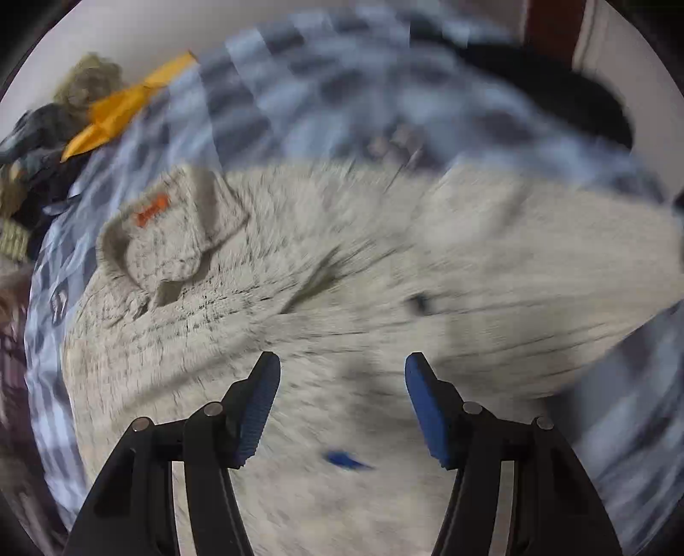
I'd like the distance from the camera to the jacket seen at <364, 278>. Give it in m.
About 0.163 m

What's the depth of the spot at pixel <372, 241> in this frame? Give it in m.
About 0.170 m

